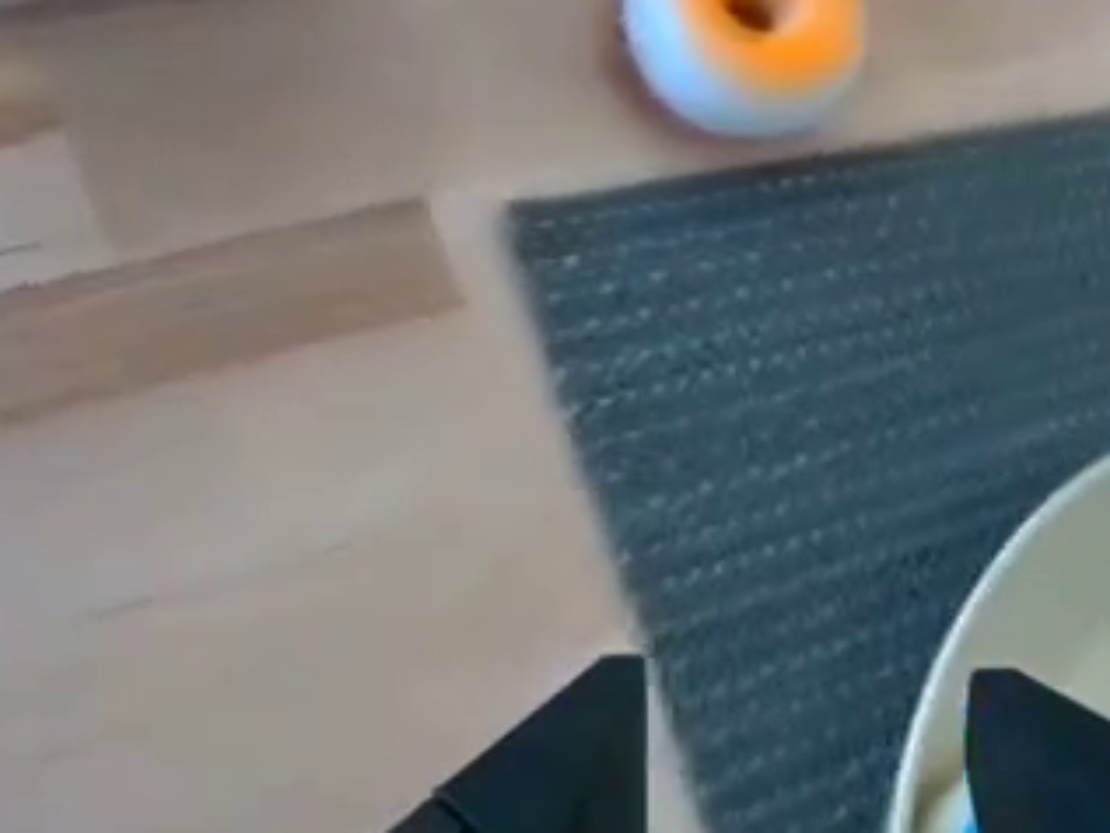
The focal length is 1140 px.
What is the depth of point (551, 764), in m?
0.081
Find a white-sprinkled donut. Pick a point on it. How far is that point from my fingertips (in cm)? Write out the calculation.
Where the fingertips would meet: pixel (825, 716), depth ≈ 11.0 cm
White-sprinkled donut: pixel (747, 8), depth ≈ 22.7 cm
Ahead = object depth − fingertip depth = 22.7 − 11.0 = 11.7 cm
Right of the fingertips ≈ -0.5 cm
Down from the fingertips ≈ -12.1 cm
Distance = √(ahead² + right² + down²) = √(11.7² + (-0.5)² + (-12.1)²) = 16.8 cm
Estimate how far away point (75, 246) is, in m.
0.181
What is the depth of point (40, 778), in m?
0.161
